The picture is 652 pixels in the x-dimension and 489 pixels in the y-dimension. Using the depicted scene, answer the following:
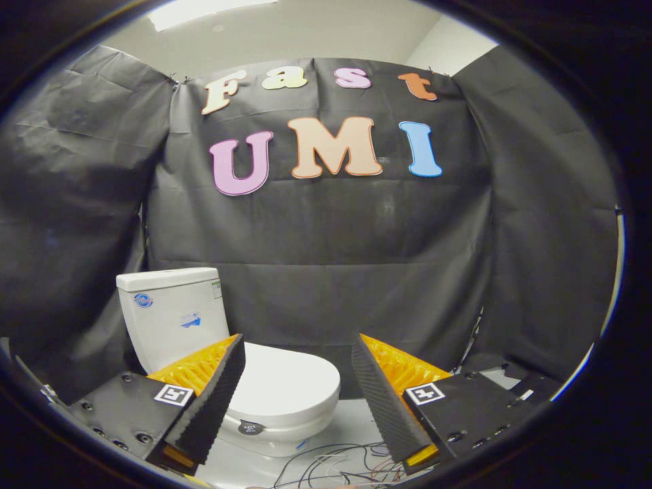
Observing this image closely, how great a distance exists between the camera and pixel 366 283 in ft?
2.62

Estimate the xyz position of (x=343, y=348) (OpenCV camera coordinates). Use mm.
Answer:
(81, 471, 798)

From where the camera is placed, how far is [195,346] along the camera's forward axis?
19.31 inches

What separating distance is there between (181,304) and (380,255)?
67.8cm

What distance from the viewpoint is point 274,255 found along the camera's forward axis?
80.8 centimetres

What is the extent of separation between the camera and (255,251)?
812 mm

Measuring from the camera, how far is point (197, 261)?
81.4 cm

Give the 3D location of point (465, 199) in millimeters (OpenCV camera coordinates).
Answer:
(573, -214, 763)

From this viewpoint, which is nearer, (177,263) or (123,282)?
(123,282)

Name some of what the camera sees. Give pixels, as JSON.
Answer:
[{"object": "pale floor", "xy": [350, 424]}, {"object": "square black-and-white marker", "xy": [424, 393]}, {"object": "white toilet", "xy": [251, 369]}]

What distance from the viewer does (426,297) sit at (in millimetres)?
792

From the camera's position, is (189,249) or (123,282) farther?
(189,249)

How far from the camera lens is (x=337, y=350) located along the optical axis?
79.8 centimetres

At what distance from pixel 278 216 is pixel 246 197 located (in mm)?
163

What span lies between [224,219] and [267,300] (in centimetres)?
41.2

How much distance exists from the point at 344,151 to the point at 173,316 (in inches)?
32.82

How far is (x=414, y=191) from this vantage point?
0.77m
